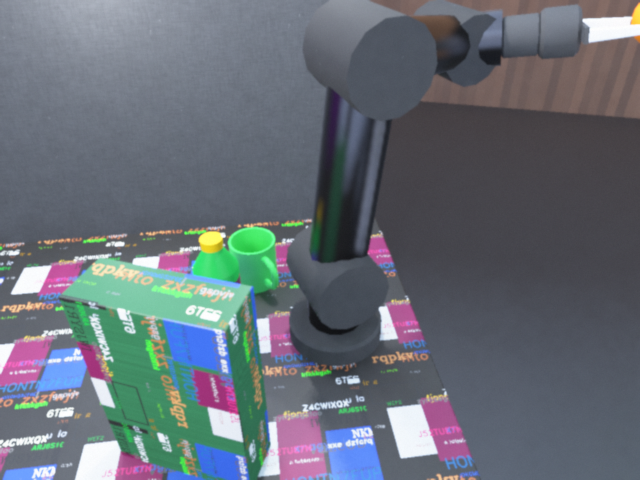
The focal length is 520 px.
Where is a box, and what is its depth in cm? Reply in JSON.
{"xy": [174, 366], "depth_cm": 46.9}
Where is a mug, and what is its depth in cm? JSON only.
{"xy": [257, 262], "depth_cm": 79.7}
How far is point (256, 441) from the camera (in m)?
0.551
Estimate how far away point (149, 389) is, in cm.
50.3
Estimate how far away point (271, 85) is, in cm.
101.6
